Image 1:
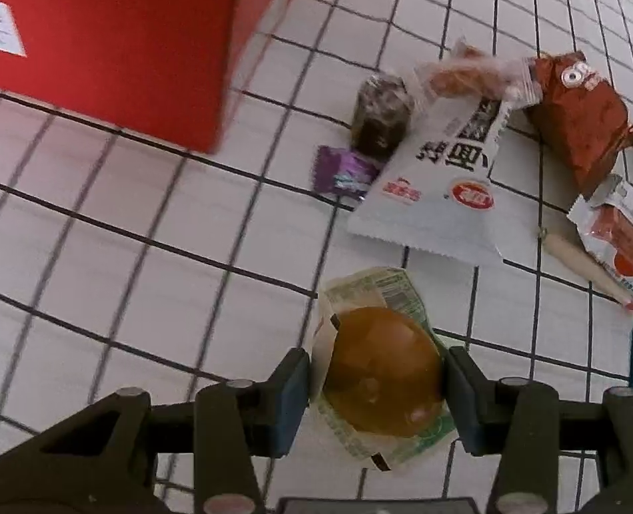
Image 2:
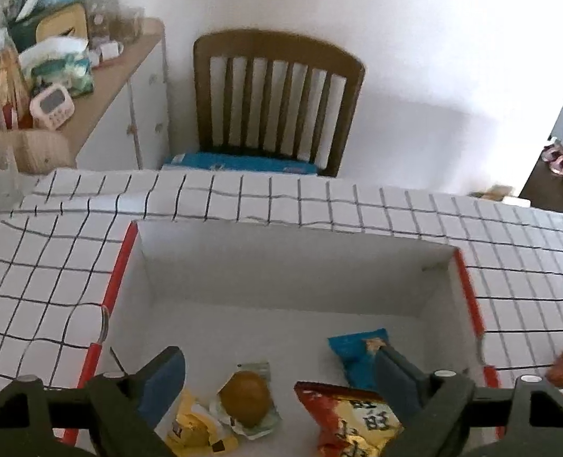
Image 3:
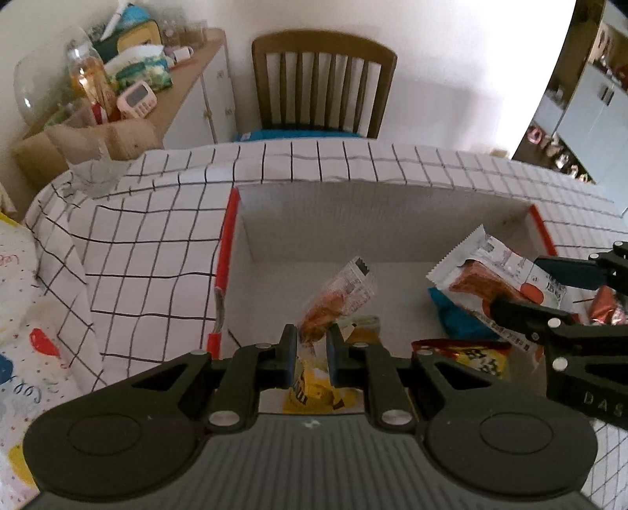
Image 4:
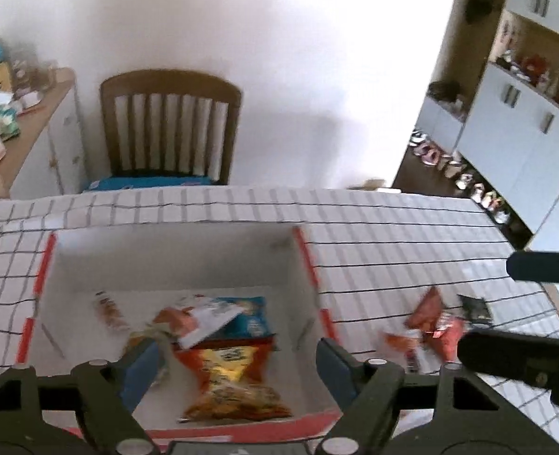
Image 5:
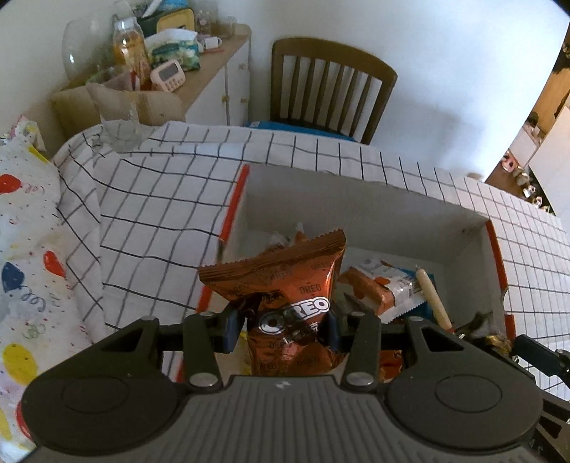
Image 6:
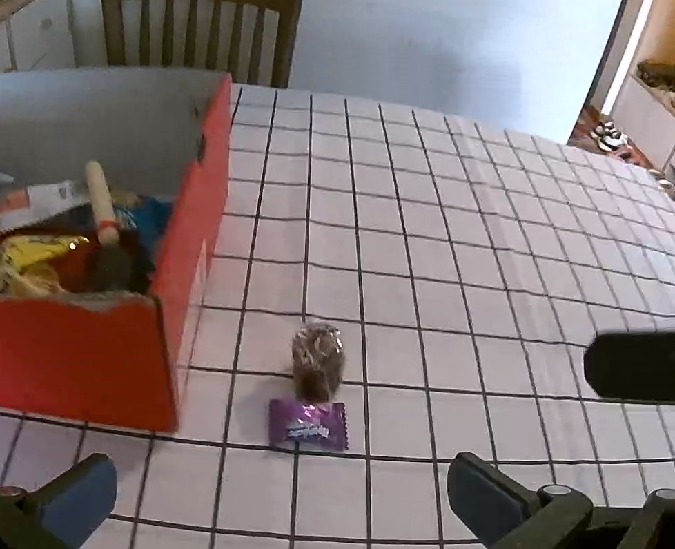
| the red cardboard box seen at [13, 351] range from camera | 18.9 centimeters |
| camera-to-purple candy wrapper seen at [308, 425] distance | 25.5 centimeters |
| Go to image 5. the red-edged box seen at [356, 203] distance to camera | 25.6 centimeters |
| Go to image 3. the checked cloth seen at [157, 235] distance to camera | 30.8 centimeters |
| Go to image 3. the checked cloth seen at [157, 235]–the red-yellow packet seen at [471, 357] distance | 33.7 centimeters |
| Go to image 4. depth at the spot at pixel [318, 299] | 32.3 centimeters |
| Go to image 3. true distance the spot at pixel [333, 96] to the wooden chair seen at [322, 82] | 5.9 centimeters |
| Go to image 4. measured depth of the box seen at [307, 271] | 34.4 centimeters |
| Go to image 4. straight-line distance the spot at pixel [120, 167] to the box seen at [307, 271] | 98.4 centimeters |
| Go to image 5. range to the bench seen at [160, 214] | 31.9 centimeters |
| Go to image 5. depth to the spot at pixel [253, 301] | 11.8 centimeters |
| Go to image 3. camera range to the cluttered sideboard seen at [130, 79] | 40.4 centimeters |
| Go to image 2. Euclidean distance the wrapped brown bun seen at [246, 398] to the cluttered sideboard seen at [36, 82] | 61.2 centimeters |
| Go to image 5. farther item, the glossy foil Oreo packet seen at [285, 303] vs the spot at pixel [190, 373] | the glossy foil Oreo packet seen at [285, 303] |
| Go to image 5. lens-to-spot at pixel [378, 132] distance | 103.1 centimeters |
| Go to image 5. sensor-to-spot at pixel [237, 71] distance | 69.8 centimeters |
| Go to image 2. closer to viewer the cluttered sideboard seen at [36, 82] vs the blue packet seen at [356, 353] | the blue packet |
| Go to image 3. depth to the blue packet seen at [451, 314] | 24.3 centimeters |
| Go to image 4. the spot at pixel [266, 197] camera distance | 58.4 centimeters |
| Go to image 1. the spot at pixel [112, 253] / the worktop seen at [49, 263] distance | 2.9 centimeters |
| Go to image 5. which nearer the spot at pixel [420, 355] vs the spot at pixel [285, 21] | the spot at pixel [420, 355] |
